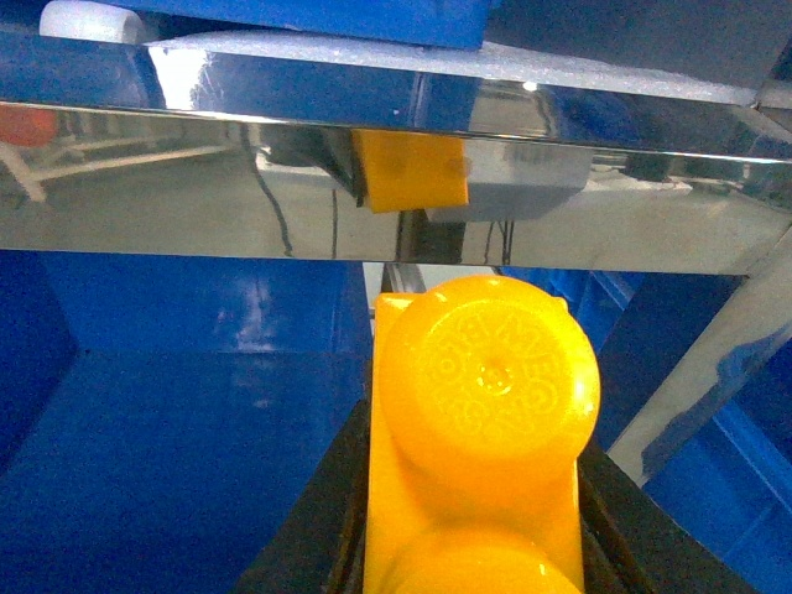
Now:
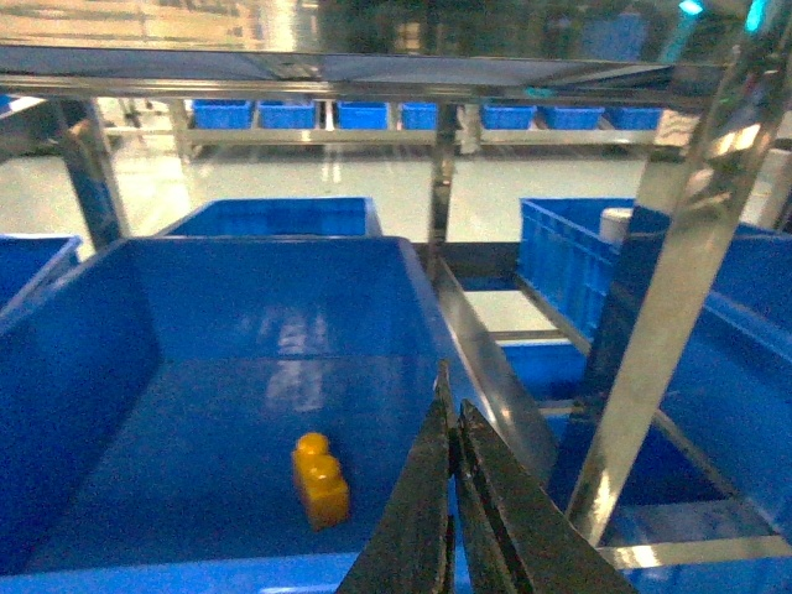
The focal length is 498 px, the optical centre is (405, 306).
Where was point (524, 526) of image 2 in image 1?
on the gripper
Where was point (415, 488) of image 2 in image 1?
on the gripper
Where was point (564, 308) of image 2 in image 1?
hidden
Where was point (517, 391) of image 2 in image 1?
hidden
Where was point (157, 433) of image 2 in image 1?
[59, 455]
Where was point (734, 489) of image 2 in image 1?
hidden
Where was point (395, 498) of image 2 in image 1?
on the gripper
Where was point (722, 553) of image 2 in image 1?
out of view
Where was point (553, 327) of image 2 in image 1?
hidden
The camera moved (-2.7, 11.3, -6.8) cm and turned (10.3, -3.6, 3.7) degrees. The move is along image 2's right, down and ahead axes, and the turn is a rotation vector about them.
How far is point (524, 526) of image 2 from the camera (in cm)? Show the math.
Same point in image 1: it moves with the camera, so can't triangulate
Depth ≈ 6.7 cm
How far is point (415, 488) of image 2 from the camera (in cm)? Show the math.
Same point in image 1: it moves with the camera, so can't triangulate
Depth ≈ 7.3 cm
